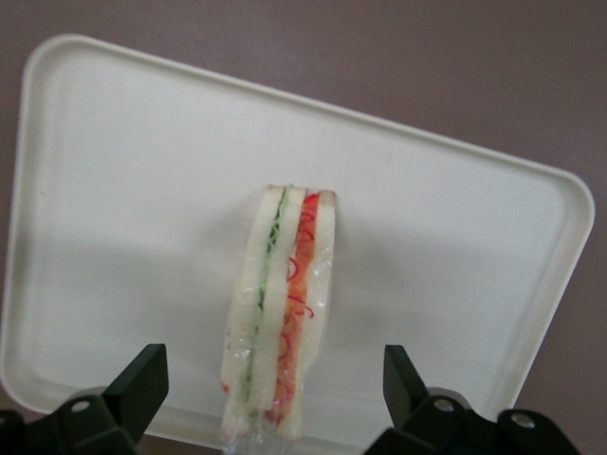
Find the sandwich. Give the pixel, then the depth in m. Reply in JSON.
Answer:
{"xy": [280, 302], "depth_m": 0.200}

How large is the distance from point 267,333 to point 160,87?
168 mm

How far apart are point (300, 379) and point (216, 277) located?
10.1cm

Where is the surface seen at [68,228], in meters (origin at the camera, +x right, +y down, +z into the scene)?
(-0.165, -0.002, 0.254)

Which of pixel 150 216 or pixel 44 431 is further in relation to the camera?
pixel 150 216

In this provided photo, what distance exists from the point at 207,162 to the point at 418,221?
0.150 m

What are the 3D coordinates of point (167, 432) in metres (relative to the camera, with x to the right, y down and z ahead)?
(-0.109, 0.157, 0.287)

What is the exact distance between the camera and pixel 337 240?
25.9 centimetres

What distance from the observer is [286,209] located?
22.8 cm

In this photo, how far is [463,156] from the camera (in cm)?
24.7

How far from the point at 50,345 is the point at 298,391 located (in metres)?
0.200

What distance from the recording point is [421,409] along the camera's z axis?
10.3 cm

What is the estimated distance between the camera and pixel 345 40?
0.758 feet

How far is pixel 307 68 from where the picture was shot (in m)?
0.234

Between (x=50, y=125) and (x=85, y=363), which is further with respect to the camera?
(x=85, y=363)

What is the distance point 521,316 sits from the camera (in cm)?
27.2

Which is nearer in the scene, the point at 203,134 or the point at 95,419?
the point at 95,419

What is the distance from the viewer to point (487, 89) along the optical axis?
23.8cm
